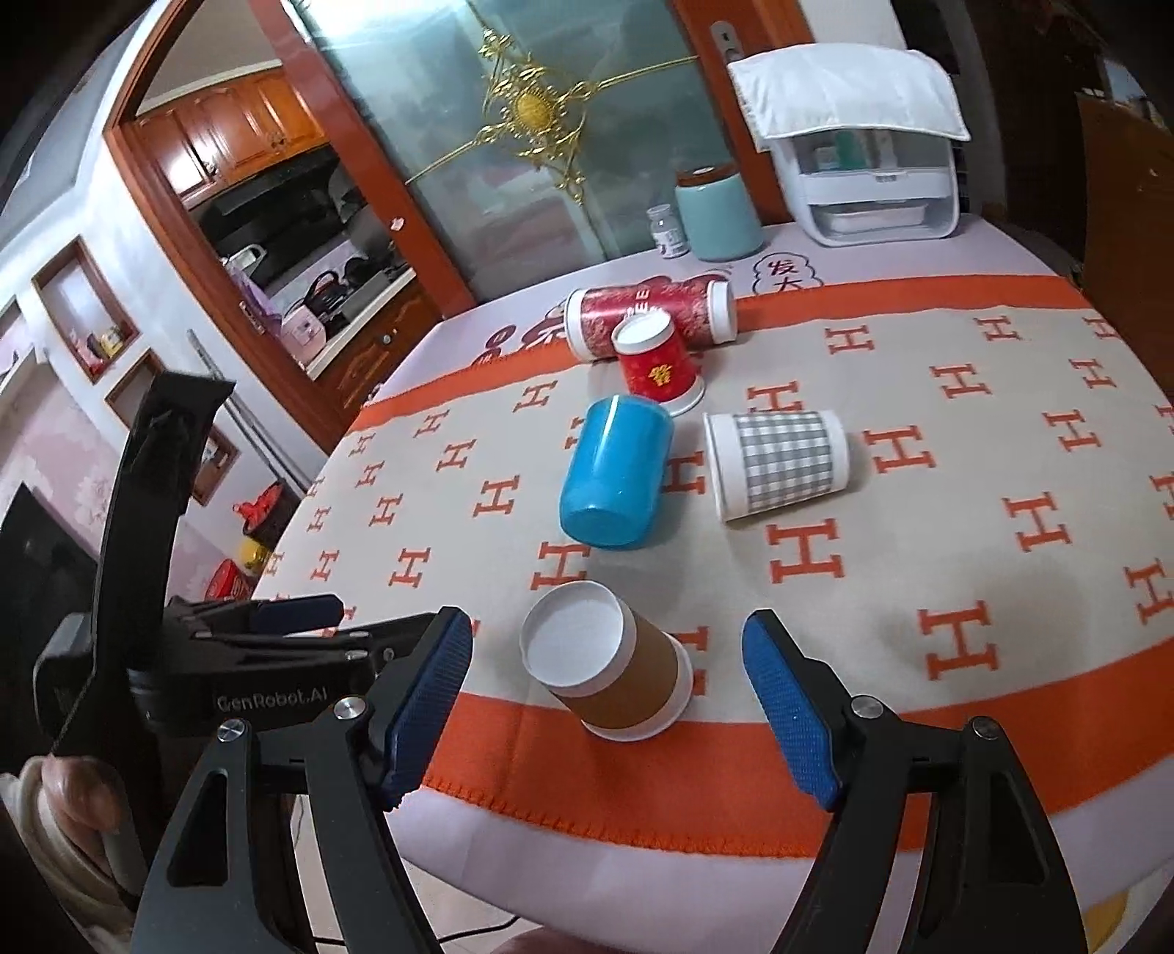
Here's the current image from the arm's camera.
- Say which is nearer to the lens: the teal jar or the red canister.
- The red canister.
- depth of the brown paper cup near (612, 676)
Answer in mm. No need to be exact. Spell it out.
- One hundred ninety-nine millimetres.
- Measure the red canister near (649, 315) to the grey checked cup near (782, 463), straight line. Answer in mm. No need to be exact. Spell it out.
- Two hundred fourteen millimetres.
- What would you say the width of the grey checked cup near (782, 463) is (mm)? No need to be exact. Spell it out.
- Sixty-four millimetres.
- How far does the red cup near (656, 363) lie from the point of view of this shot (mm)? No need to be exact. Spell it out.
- Three hundred ninety millimetres.
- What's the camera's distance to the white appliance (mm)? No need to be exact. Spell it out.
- Four hundred fifteen millimetres.
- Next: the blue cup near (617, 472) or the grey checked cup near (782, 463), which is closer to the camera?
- The grey checked cup.
